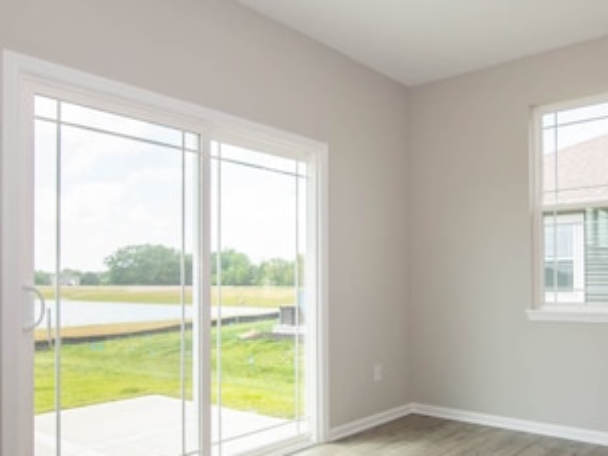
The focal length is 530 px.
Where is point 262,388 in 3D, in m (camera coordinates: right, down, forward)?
(-0.25, 1.08, 3.55)

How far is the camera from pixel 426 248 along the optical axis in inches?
177

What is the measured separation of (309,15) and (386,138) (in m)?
1.28

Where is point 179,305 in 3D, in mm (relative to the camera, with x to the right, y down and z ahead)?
(-672, 449, 3138)

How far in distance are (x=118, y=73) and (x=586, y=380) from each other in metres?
3.48

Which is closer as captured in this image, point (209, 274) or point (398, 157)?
point (209, 274)

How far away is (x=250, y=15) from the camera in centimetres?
357

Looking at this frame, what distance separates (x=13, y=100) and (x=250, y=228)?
1.43 metres

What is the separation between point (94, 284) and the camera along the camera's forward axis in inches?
112

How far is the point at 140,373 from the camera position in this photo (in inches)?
117

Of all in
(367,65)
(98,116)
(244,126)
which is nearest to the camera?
(98,116)

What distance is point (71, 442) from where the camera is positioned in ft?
8.95

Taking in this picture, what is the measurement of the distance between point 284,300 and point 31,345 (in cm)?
157

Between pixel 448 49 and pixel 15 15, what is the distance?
2704 millimetres

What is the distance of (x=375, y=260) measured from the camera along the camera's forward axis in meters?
4.30

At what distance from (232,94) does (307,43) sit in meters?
0.83

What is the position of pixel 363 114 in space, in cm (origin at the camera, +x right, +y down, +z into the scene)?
(52, -91, 431)

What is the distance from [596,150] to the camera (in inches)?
141

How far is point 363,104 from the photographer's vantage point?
432 centimetres

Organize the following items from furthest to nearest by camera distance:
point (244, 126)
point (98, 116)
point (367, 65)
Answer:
point (367, 65)
point (244, 126)
point (98, 116)

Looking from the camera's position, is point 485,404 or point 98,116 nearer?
point 98,116

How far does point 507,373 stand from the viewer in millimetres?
3848

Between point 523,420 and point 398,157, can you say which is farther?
point 398,157
